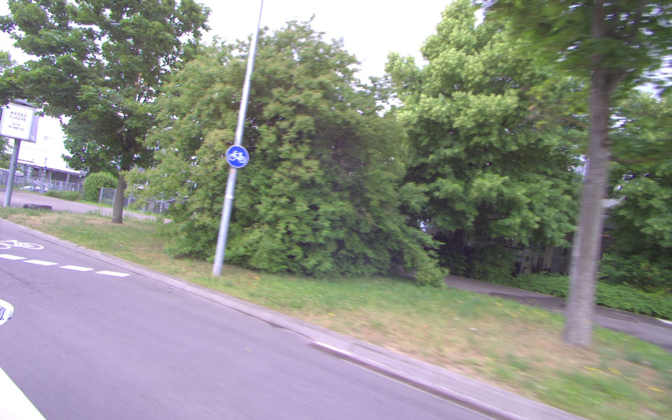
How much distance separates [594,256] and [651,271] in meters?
9.19

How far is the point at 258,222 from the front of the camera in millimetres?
8021

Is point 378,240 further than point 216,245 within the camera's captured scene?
Yes

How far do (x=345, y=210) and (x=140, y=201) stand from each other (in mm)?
4684

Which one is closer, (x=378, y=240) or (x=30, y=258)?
(x=30, y=258)

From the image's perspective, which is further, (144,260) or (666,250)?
(666,250)

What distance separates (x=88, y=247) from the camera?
786 centimetres

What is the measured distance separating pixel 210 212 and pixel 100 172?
32275mm

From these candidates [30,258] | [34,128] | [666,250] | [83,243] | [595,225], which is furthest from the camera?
[34,128]

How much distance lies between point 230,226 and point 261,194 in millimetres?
1004

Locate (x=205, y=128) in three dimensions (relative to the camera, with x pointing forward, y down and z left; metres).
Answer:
(8.95, -2.26, 3.42)

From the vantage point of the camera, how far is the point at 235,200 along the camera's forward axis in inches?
291

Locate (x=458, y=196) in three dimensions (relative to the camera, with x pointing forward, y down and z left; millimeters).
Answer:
(11146, -707, -3899)

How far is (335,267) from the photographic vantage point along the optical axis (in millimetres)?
8593

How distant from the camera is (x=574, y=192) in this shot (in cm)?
1333

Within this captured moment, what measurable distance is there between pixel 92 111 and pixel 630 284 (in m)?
18.2

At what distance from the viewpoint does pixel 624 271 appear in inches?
476

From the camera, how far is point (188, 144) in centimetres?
852

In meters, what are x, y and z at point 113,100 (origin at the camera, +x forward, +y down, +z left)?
(10.05, -3.32, 6.50)

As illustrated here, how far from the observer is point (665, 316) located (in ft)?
34.3

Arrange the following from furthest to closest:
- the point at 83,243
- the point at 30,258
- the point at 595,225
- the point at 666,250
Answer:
the point at 666,250 > the point at 83,243 > the point at 30,258 > the point at 595,225

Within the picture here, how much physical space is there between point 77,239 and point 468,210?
11040 millimetres

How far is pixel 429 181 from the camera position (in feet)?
40.4
